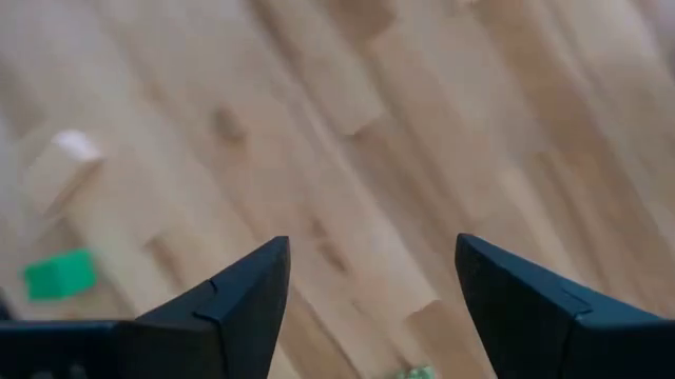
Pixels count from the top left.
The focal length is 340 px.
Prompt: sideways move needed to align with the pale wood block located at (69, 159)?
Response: left 0.225 meters

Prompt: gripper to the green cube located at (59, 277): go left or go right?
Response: left

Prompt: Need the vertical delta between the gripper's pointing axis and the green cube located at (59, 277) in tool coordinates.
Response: down 0.097 meters

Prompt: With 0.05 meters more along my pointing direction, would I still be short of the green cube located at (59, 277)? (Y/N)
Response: Y

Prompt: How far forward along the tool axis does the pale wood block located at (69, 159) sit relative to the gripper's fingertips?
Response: 0.159 meters

